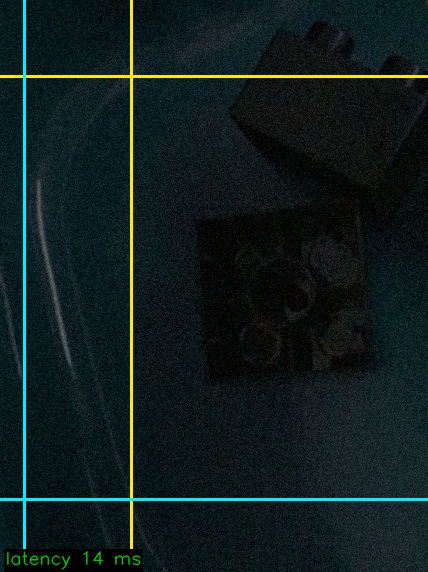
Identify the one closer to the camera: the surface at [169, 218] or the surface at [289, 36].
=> The surface at [289, 36]
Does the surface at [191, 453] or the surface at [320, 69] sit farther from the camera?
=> The surface at [191, 453]
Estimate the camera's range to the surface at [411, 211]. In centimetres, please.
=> 18.0 centimeters
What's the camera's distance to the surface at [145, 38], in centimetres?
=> 19.4 centimeters
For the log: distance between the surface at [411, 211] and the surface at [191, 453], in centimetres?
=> 6.8 centimeters
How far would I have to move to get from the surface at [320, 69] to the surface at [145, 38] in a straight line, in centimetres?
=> 5.4 centimeters
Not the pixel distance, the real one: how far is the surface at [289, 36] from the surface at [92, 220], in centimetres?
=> 6.4 centimeters
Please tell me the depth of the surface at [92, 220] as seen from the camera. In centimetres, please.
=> 19.6 centimeters
